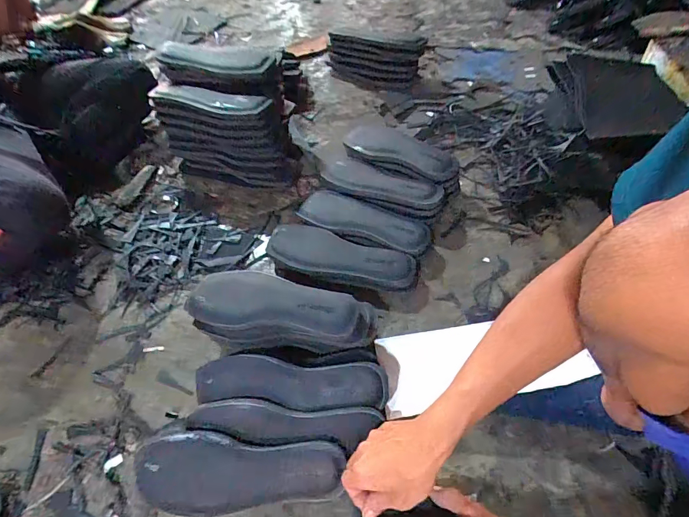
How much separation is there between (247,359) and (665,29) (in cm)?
103.4

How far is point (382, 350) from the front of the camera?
1.869 feet

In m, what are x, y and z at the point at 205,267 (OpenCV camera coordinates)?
(-0.247, 0.015, 0.695)

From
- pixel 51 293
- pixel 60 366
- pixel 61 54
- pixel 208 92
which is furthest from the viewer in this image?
pixel 61 54

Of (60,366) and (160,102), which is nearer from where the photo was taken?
(60,366)

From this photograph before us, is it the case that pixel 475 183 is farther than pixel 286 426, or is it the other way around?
pixel 475 183

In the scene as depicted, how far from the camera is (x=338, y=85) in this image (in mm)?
1030

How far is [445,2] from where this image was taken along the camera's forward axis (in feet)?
4.08

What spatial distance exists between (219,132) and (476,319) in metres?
0.58

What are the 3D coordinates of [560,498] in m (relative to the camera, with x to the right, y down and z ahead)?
(0.245, 0.273, 0.444)

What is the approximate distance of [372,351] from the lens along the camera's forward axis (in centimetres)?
53.1

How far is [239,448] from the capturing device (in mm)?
455

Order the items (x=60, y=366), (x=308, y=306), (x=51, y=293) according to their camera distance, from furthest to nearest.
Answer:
(x=51, y=293)
(x=60, y=366)
(x=308, y=306)

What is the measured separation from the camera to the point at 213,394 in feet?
1.62

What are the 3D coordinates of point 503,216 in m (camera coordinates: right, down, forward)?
(0.284, -0.074, 0.698)

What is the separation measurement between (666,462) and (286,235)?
1.930 ft

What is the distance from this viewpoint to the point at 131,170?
0.91m

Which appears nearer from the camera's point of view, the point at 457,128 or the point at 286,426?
the point at 286,426

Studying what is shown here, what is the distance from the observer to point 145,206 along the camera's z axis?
813mm

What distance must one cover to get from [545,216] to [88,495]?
794mm

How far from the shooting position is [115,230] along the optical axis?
76.0 cm

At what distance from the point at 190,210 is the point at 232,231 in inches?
4.87

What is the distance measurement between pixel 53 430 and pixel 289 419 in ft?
1.12
